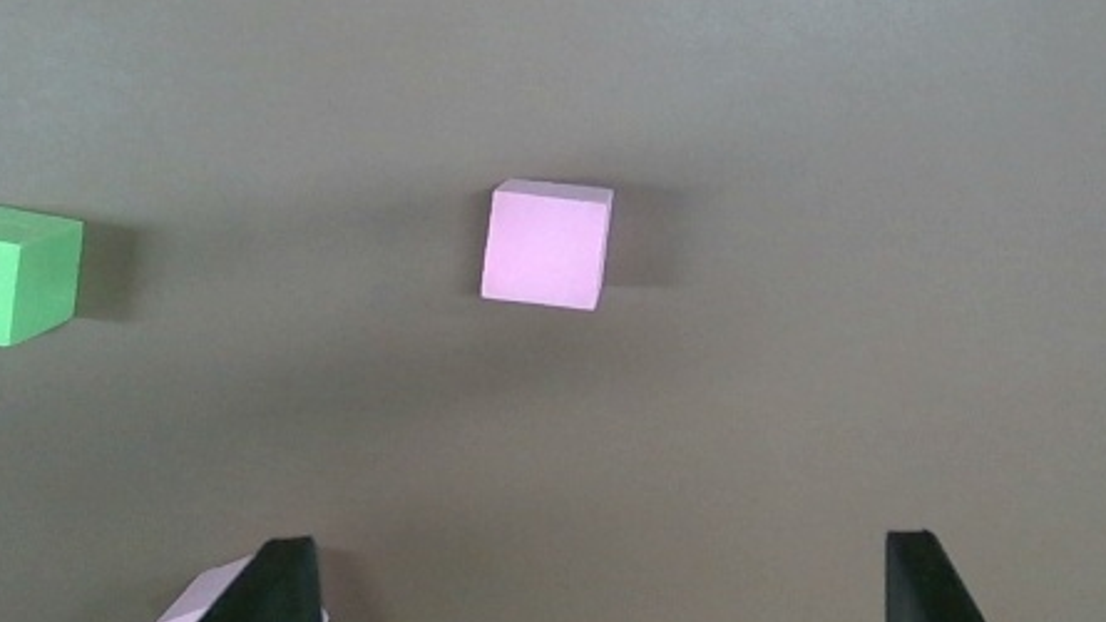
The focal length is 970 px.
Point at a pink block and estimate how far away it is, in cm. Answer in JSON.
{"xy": [550, 227], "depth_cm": 51.2}
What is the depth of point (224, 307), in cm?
58.3
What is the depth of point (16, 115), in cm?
56.6
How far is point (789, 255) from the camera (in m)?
0.577
